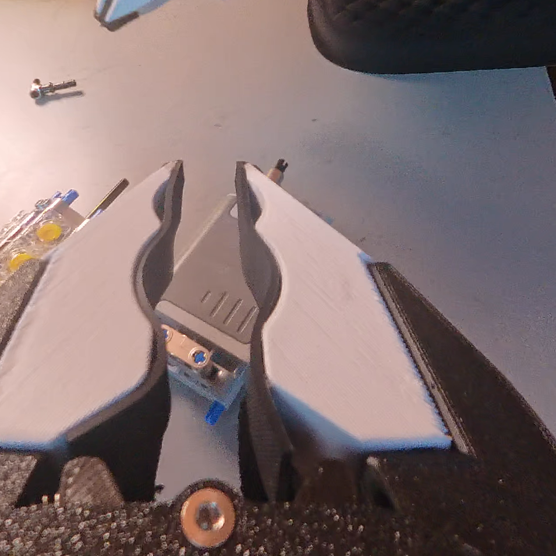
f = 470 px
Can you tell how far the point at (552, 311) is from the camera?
218 mm
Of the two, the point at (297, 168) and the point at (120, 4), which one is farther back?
The point at (297, 168)
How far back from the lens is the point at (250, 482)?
179 mm
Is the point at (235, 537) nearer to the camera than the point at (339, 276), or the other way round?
The point at (235, 537)
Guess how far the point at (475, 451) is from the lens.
71 mm
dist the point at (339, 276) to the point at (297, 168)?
173 mm
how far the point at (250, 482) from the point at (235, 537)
132 mm
